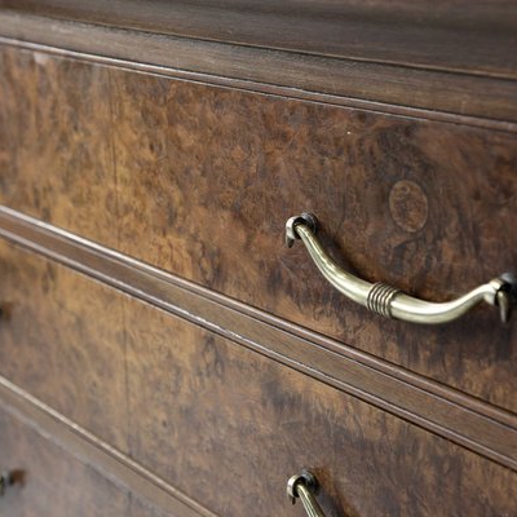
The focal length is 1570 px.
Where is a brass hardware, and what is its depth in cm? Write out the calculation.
Location: (393, 296)
Edge pixels: (284, 242), (509, 314)
Span in pixels = sqrt((509 - 284)^2 + (314 - 242)^2) = 236 px
Physical span: about 11.5 cm
Distance from the camera = focal length * physical span / span in pixels = 1570 * 11.5 / 236 = 76.5 cm
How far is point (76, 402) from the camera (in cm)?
103.0
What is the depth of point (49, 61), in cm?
95.4
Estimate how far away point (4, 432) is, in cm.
112.1
